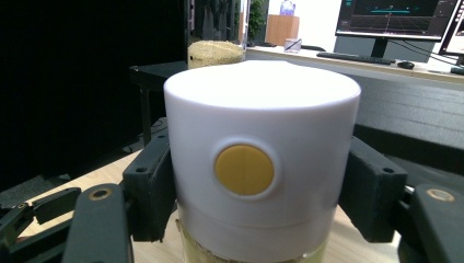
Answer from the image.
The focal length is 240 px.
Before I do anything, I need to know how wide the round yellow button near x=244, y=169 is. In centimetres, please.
around 1.5cm
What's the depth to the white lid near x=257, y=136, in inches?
around 2.2in
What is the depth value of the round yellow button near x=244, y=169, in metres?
around 0.060m
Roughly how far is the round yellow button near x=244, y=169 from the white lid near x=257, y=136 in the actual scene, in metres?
around 0.010m
